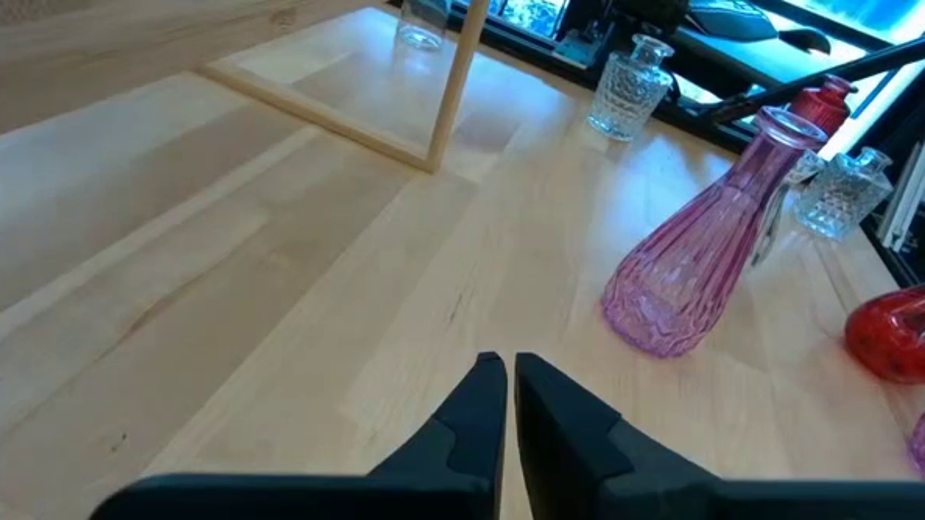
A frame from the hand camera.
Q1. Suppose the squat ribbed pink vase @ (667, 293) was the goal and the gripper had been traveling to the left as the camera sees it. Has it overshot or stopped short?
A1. overshot

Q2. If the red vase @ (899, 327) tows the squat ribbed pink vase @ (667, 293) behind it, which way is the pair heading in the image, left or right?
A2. right

